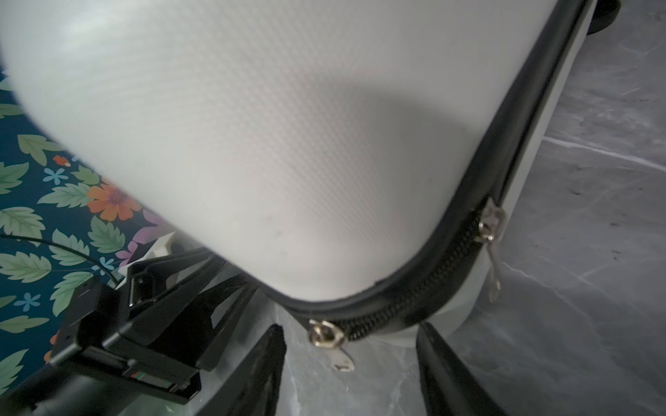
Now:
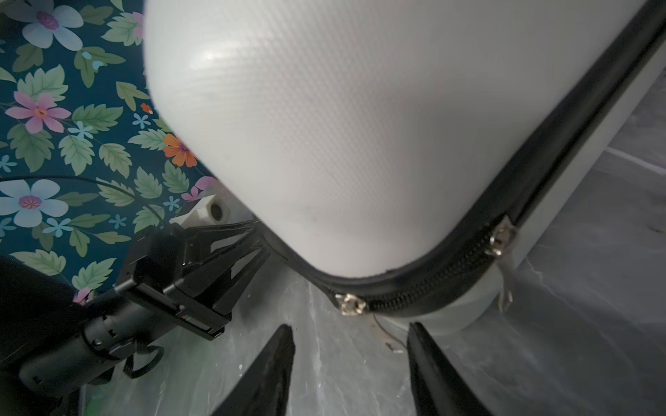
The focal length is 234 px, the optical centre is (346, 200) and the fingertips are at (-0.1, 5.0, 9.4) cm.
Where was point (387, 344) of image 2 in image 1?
[371, 362]
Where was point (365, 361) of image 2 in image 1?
[347, 388]
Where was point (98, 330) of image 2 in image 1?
out of view
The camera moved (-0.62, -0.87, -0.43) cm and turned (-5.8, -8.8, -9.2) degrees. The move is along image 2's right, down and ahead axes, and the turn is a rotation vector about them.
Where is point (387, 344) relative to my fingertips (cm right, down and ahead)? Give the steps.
In image 1: (371, 362)
Lens distortion: small
Corrected for the turn = (371, 362) rotated by (5.8, 8.8, 9.2) degrees = (382, 336)
Parallax in y = 336 - 344 = -8 px, too small to triangulate
Depth by eye ≈ 17.5 cm
Right of the camera ≈ 3.0 cm
Down from the camera ≈ 10.1 cm
Offset = (right, down, depth) - fingertips = (3.0, 10.1, 17.5) - (-0.1, 5.0, 9.4) = (3.1, 5.1, 8.1) cm
Is that point where the fingertips would close? no
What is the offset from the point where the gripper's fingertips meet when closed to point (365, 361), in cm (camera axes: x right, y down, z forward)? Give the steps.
In image 1: (347, 388)
Lens distortion: small, but non-square pixels can throw off triangulation
Depth by eye ≈ 18.2 cm
Right of the camera ≈ 1.4 cm
Down from the camera ≈ 11.8 cm
Offset = (right, down, depth) - fingertips = (1.4, 11.8, 18.2) - (-0.1, 5.0, 9.4) = (1.5, 6.8, 8.8) cm
Is that point where the fingertips would close? no
